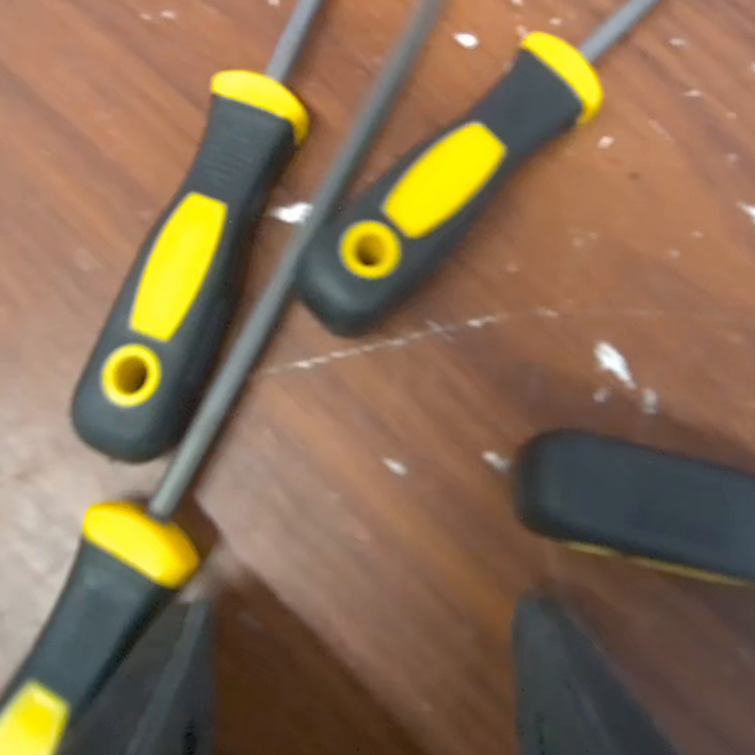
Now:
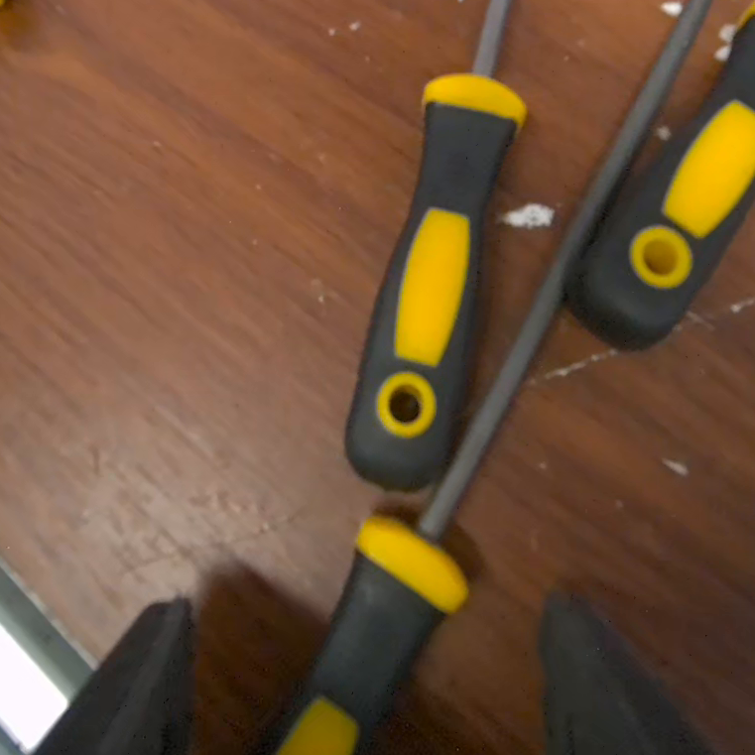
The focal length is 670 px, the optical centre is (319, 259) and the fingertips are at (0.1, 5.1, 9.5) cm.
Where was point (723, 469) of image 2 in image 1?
[437, 473]
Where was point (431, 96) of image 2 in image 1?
[216, 87]
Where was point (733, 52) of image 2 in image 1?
[498, 82]
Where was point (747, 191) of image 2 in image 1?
[470, 205]
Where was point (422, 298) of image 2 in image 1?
[166, 275]
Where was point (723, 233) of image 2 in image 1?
[442, 239]
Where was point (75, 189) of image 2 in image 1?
out of view
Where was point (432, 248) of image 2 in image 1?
[185, 229]
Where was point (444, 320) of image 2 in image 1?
[185, 299]
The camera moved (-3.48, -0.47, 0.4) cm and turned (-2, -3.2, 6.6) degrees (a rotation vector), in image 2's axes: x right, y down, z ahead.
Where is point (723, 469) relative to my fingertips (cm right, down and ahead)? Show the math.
Match in image 1: (437, 473)
Lens distortion: small
Corrected for the turn = (437, 473) rotated by (2, 3.2, -6.6) degrees = (497, 433)
Parallax in x = 497 - 723 = -226 px
Pixels from centre = 497 - 319 = 178 px
Depth = (focal length · move right - pixels from centre · move ahead) / parallax = (670 · (-3.48) - 178 · 0.4) / (-226) = (-2331.6 - 71.2) / (-226) = -2402.8 / (-226) = 10.6 cm
Right of the camera ≈ 6.4 cm
Down from the camera ≈ 3.1 cm
Offset = (right, down, depth) - fingertips = (6.4, 3.1, 10.6) - (0.1, 5.1, 9.5) = (6.3, -2.0, 1.1) cm
Between the fingers? no
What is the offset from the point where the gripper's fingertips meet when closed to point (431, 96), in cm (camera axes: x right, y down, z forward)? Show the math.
Match in image 1: (216, 87)
Lens distortion: small
Corrected for the turn = (216, 87) rotated by (2, 3.2, -6.6) degrees = (233, 74)
Parallax in x = 233 - 431 = -198 px
Pixels from centre = 233 - 319 = -86 px
Depth = (focal length · move right - pixels from centre · move ahead) / parallax = (670 · (-3.48) - (-86) · 0.4) / (-198) = (-2331.6 - (-34.4)) / (-198) = -2297.2 / (-198) = 11.6 cm
Right of the camera ≈ 1.9 cm
Down from the camera ≈ -2.6 cm
Offset = (right, down, depth) - fingertips = (1.9, -2.6, 11.6) - (0.1, 5.1, 9.5) = (1.8, -7.7, 2.1) cm
Between the fingers? no
